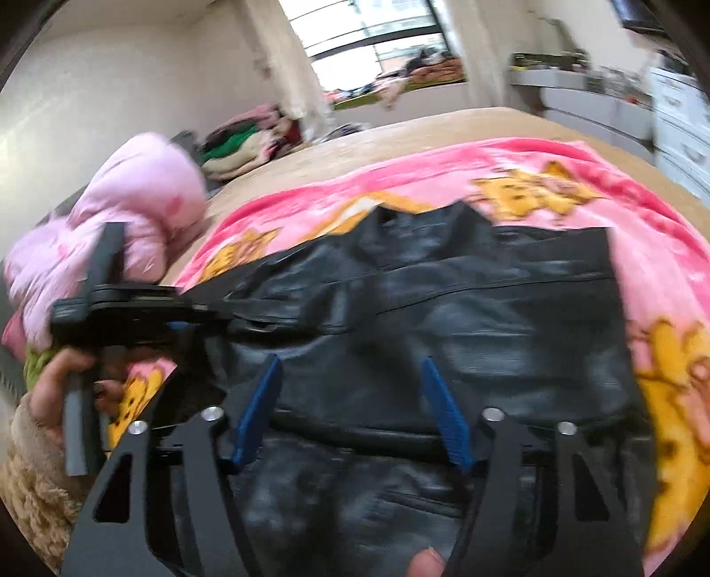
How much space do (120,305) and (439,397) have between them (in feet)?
0.66

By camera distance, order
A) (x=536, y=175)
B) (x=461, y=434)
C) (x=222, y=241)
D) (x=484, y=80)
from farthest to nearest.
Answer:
(x=484, y=80) > (x=222, y=241) > (x=536, y=175) > (x=461, y=434)

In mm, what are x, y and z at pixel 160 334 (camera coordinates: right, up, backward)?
(-181, -41, -208)

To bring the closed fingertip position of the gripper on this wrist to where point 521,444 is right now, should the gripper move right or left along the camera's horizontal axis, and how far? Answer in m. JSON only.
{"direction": "right", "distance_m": 0.048}

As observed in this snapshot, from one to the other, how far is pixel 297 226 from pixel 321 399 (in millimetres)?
412

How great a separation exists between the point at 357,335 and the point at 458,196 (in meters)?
0.31

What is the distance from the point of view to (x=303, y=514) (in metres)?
0.13

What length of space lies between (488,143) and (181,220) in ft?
3.11

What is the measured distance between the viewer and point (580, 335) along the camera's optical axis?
0.14 metres

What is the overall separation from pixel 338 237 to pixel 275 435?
0.898 ft

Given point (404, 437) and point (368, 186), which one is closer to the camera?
point (404, 437)

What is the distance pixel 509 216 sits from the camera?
0.31m

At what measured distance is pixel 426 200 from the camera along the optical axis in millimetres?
429

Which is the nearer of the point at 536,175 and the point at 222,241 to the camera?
the point at 536,175

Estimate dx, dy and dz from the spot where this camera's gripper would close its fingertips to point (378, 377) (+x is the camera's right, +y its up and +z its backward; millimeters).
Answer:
(17, -25, -60)

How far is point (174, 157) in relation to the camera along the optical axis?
71.8cm

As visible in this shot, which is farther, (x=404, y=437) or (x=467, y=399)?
(x=404, y=437)

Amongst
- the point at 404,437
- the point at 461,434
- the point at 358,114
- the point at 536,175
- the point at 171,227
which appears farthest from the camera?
the point at 358,114

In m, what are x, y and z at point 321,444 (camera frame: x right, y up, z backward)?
(-0.022, -0.109, -0.173)

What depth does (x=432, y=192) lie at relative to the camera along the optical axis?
0.44m

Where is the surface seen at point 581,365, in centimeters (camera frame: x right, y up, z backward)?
(14.5, -4.7, -12.3)

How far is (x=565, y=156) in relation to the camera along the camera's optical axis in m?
0.37

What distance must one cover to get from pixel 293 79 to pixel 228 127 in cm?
88.8

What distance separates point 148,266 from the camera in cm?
63.1

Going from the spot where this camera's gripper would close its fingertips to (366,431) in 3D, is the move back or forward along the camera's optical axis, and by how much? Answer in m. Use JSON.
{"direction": "forward", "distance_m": 0.039}

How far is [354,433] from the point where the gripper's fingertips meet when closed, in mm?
74

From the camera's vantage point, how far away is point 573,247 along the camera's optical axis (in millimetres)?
195
